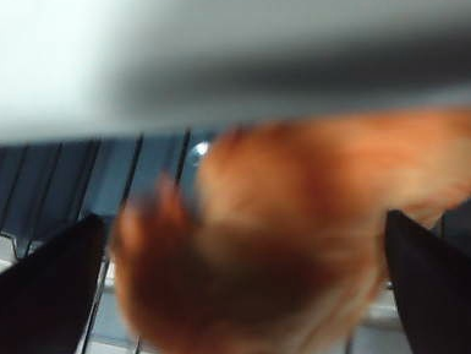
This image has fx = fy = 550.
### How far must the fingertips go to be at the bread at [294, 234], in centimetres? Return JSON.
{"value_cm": 1.3}

